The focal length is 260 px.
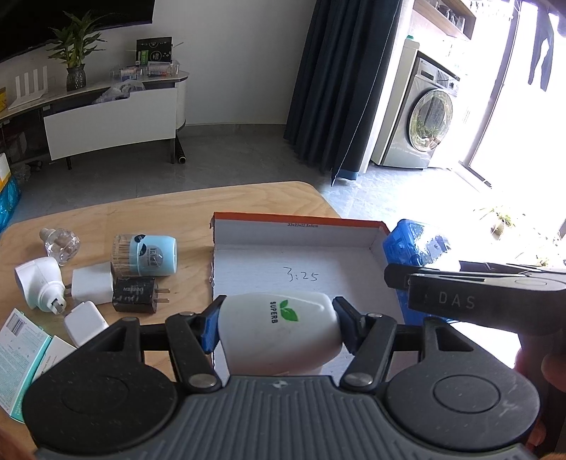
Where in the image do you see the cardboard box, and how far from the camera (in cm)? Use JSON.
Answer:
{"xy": [300, 226], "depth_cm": 32.3}

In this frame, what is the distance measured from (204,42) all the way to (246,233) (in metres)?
1.362

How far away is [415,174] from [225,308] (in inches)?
76.86

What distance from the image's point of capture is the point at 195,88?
4.146 feet

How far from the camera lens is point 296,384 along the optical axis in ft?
0.198

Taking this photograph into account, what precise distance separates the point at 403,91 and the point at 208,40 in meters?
1.142

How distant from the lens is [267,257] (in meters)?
0.316

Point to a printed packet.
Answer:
(19,343)

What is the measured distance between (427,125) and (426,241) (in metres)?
1.766

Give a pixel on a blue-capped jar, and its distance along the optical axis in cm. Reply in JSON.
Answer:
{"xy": [146, 255], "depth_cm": 24.3}

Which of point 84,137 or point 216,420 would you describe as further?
point 84,137

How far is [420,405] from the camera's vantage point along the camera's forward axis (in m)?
0.047

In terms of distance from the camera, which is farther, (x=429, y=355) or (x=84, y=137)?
(x=84, y=137)

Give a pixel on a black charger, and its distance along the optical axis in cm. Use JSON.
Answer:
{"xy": [136, 299], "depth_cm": 22.3}

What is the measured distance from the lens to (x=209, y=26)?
1012 millimetres

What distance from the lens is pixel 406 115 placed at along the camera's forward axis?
137.7cm

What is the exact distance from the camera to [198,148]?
1.351 meters

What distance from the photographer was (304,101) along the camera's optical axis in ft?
4.386

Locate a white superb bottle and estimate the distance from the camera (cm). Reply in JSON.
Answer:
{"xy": [279, 331], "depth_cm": 11.3}

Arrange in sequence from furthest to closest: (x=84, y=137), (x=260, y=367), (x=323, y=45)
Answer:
(x=323, y=45) → (x=84, y=137) → (x=260, y=367)

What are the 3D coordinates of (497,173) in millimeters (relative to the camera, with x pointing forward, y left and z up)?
(1747, -1979, 634)

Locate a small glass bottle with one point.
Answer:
(62, 242)

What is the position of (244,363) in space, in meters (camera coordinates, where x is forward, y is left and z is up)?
(0.106, 0.016, -0.052)
